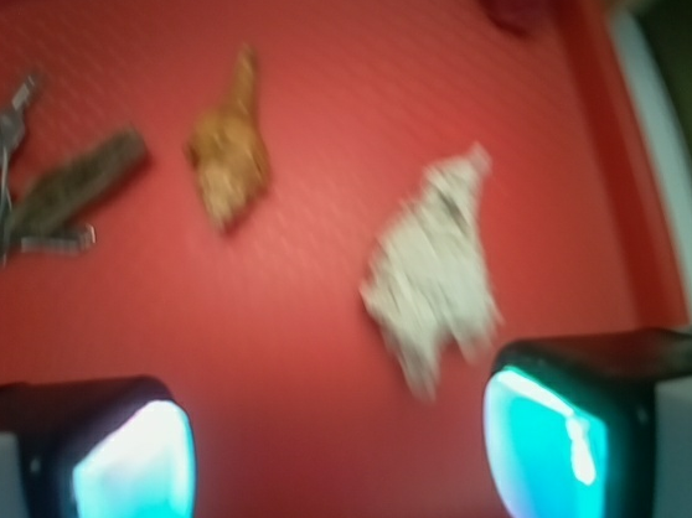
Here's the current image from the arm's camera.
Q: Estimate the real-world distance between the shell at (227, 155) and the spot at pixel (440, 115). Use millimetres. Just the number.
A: 100
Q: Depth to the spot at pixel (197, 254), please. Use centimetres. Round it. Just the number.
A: 17
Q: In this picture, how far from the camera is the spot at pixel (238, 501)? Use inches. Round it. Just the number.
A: 6
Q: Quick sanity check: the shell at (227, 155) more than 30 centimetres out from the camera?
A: No
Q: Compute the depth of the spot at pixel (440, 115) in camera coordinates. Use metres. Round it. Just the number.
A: 0.19
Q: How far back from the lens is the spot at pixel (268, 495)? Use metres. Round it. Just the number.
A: 0.16
